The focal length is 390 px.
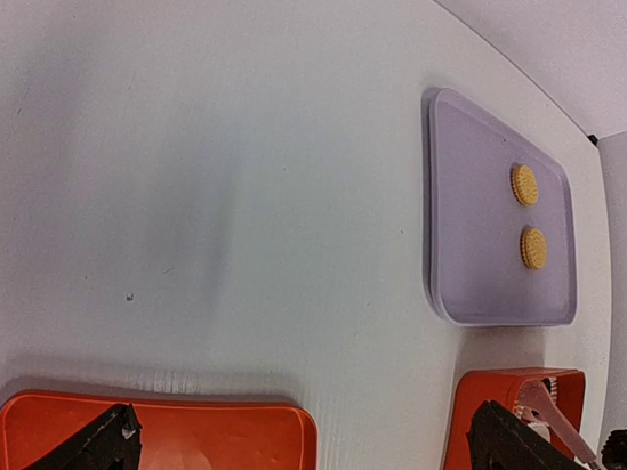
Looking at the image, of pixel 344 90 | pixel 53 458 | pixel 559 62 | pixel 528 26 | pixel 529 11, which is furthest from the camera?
pixel 559 62

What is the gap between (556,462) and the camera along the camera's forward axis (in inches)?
2.35

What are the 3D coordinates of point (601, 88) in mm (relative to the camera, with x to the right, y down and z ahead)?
(490, -247, 502)

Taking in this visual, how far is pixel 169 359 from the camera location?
0.20 m

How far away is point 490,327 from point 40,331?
36.5cm

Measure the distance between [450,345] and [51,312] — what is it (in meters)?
0.29

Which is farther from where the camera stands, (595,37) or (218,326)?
(595,37)

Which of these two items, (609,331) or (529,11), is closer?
(529,11)

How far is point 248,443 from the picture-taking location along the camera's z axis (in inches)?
8.23

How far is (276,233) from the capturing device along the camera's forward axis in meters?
0.24

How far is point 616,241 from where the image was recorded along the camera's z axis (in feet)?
1.94

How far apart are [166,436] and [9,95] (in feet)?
0.70

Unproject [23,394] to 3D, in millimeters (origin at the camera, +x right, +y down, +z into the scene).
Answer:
(-147, 82, 147)

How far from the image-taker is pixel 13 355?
15.2 cm

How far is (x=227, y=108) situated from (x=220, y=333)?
0.456 feet

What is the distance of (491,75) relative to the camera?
1.391ft

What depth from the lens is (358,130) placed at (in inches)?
11.38

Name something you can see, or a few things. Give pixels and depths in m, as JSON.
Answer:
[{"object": "lilac tray", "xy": [476, 159], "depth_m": 0.365}]
